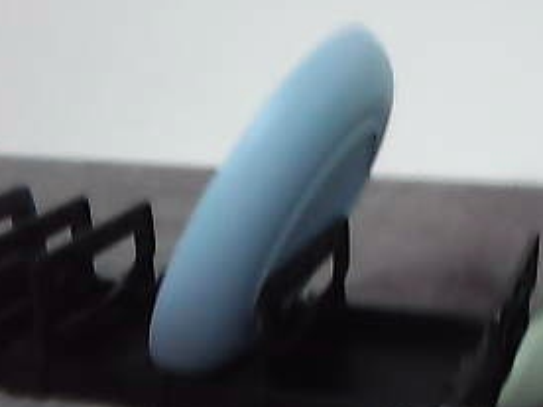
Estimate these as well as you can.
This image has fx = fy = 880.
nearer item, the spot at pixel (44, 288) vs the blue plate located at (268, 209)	The blue plate located at (268, 209)
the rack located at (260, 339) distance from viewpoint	0.437 metres
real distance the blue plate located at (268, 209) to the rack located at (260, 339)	0.088 metres
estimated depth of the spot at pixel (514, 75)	0.740 metres
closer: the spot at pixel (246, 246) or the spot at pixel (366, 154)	The spot at pixel (246, 246)
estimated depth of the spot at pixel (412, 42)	0.766 metres
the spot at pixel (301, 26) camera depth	0.800 metres
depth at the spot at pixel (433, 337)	0.495 metres
